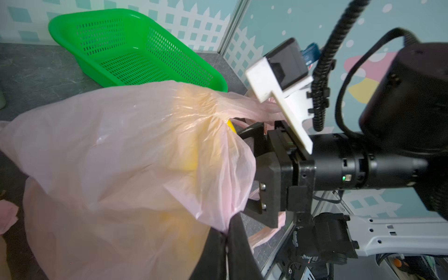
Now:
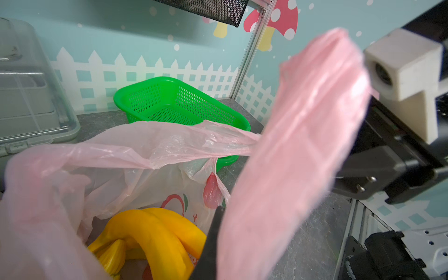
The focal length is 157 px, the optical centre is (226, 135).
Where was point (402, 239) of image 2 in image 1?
[347, 222]
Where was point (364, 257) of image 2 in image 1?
[310, 231]
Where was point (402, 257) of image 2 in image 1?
[341, 237]
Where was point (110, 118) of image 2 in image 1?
[56, 55]
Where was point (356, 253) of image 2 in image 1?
[305, 225]
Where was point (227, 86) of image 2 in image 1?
[215, 37]
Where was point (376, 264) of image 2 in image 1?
[316, 237]
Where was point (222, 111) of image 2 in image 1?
[199, 67]
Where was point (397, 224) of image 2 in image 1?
[351, 202]
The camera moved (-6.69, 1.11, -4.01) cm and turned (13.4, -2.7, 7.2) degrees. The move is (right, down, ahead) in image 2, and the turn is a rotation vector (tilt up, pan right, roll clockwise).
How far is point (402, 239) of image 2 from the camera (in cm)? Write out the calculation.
In image 1: (347, 222)
Lens distortion: small, but non-square pixels can throw off triangulation
Depth ≈ 33.6 cm
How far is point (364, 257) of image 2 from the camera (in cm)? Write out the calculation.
In image 1: (310, 231)
Lens distortion: small, but non-square pixels can throw off triangulation
Depth ≈ 36.4 cm
